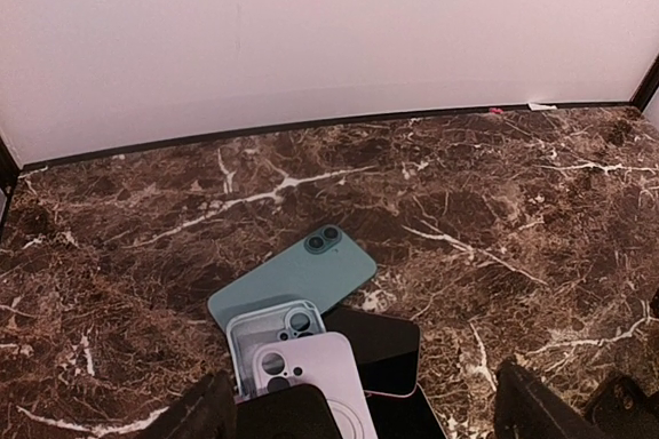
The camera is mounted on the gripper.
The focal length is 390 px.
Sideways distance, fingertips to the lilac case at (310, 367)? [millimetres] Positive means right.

-36

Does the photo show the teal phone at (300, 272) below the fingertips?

no

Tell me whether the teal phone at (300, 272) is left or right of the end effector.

left

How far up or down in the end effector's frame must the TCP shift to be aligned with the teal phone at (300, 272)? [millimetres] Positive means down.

120

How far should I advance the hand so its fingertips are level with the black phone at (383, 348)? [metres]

0.159

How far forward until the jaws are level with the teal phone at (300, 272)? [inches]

8.4

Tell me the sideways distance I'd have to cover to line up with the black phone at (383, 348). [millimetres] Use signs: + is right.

18

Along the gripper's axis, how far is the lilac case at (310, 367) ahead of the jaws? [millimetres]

121

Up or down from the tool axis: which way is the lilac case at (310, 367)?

down

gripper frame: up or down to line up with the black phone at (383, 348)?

down

